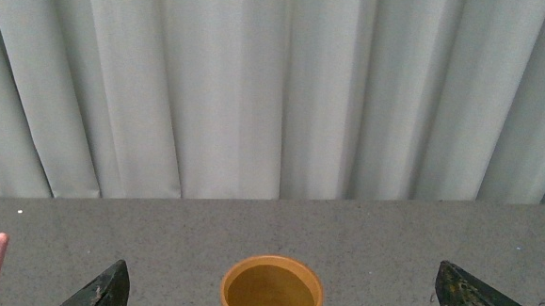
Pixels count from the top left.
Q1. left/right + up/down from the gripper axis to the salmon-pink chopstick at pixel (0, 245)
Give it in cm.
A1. Left by 16.3 centimeters, down by 8.0 centimeters.

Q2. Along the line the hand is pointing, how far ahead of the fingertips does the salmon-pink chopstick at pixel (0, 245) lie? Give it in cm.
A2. 10.9 centimeters.

